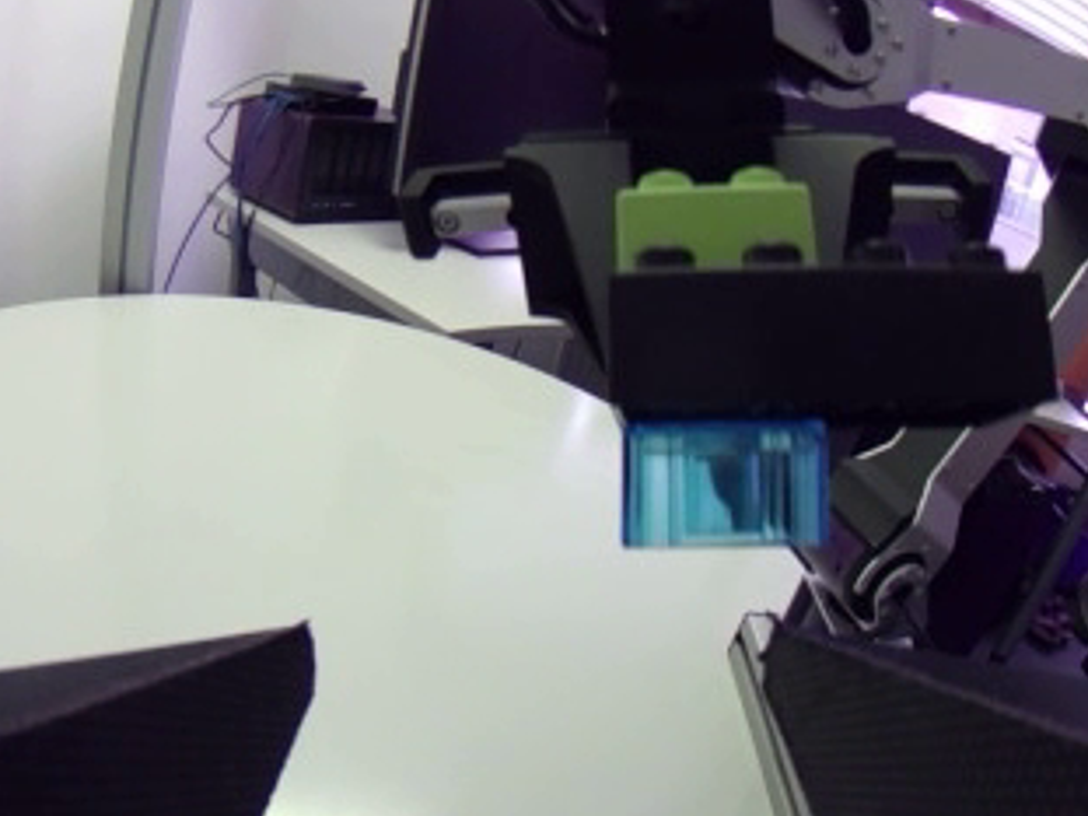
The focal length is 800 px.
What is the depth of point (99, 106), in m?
1.03
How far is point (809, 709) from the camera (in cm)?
9.4
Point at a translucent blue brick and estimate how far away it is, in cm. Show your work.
Pixel: (722, 478)
Edge pixels: (624, 483), (823, 483)
Apparent span = 823 − 624 = 199 px
Real span ≈ 2.8 cm
Depth = focal length × real span / apparent span = 800 × 2.8 / 199 = 11.3 cm
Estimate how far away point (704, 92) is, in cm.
19.3
